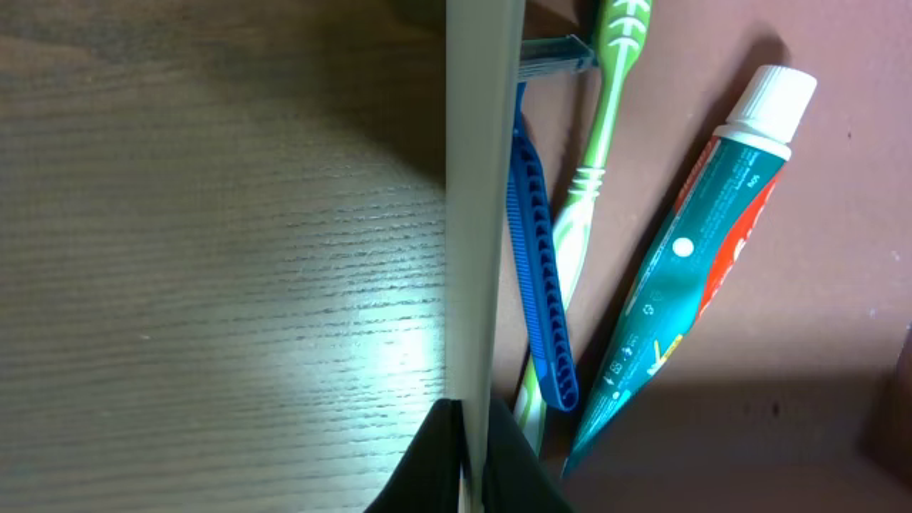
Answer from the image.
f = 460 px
Measured along the approach axis, the fingertips are short of the toothbrush at (577,211) by 5.9 cm.
In the left-right direction, the toothbrush at (577,211) is displaced from the claw by 3.6 cm right.
To bring the jaws onto the toothbrush at (577,211) vertically in the wrist view, the gripper should travel 2.4 cm up.
